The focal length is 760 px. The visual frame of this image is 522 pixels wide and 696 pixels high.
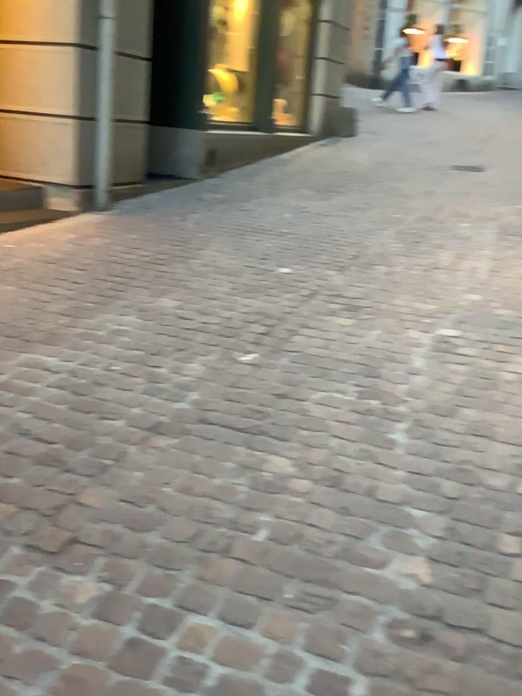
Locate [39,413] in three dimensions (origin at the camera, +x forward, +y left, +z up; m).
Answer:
(2.55, 0.74, -0.22)

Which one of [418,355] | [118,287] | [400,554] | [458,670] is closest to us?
[458,670]

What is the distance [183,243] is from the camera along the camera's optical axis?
4.71 m

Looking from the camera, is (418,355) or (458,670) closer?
(458,670)

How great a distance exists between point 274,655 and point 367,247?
3557mm

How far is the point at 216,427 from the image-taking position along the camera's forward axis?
2.53m

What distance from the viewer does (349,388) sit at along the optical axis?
2.88 meters

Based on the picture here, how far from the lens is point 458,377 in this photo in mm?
3008

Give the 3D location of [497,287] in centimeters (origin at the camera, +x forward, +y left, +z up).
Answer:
(417, -130, 33)

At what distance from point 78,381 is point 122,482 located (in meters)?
0.72

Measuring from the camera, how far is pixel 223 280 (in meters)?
4.07

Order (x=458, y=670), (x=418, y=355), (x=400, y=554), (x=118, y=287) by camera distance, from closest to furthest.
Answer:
(x=458, y=670)
(x=400, y=554)
(x=418, y=355)
(x=118, y=287)

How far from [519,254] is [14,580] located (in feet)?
12.9

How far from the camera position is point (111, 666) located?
1.56 metres

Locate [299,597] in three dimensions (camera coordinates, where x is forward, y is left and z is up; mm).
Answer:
(1770, -87, -569)

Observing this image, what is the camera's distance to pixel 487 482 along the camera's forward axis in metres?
2.29

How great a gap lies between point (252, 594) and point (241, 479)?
0.50 metres

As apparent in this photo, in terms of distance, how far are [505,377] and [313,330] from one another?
858 mm

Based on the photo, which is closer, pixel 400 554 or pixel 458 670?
pixel 458 670

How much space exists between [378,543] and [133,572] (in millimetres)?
622

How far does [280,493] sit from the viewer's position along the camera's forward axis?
7.14 ft

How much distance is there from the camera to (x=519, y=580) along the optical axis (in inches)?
73.4
